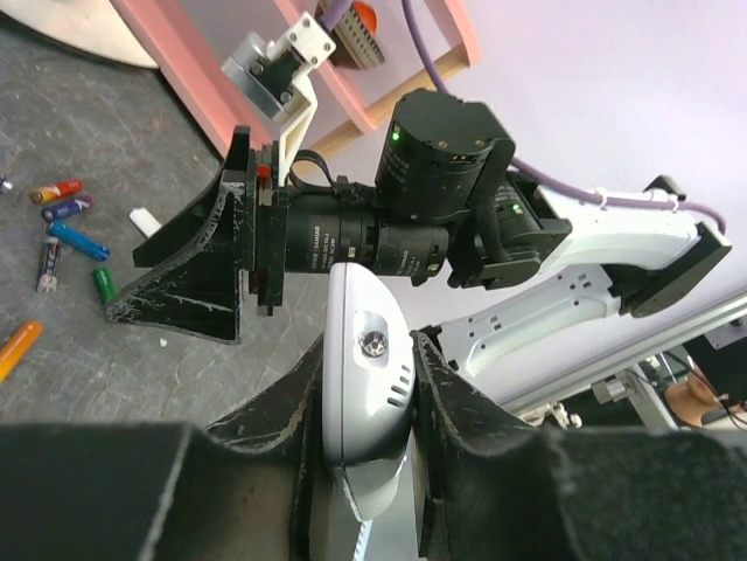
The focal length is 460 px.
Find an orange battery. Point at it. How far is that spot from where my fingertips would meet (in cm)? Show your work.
Where the fingertips would meet: pixel (373, 341), depth ≈ 14.9 cm
Orange battery: pixel (42, 195), depth ≈ 32.0 cm
Forward = object depth − fingertip depth = 32.0 − 14.9 = 17.1 cm
Right of the fingertips ≈ -23.7 cm
Down from the fingertips ≈ -8.0 cm
Distance = √(forward² + right² + down²) = √(17.1² + (-23.7)² + (-8.0)²) = 30.3 cm
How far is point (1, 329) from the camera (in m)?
0.260
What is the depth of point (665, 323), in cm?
80.9
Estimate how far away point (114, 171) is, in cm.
41.6
